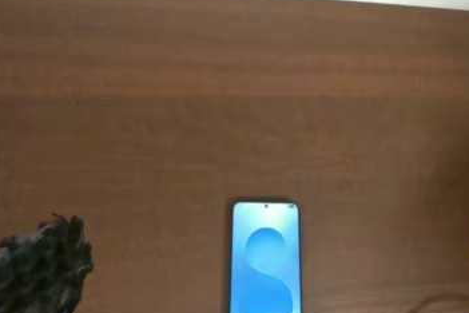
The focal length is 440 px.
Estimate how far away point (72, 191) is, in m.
0.44
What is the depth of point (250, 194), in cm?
48.6
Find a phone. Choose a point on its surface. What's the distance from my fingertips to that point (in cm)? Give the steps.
Where the fingertips would meet: pixel (288, 247), depth ≈ 9.5 cm
Phone: pixel (263, 241), depth ≈ 46.2 cm
Ahead = object depth - fingertip depth = 46.2 - 9.5 = 36.7 cm
Right of the fingertips ≈ -3.0 cm
Down from the fingertips ≈ 12.4 cm
Straight-line distance = √(ahead² + right² + down²) = √(36.7² + (-3.0)² + 12.4²) = 38.9 cm
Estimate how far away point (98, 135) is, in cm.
46.6
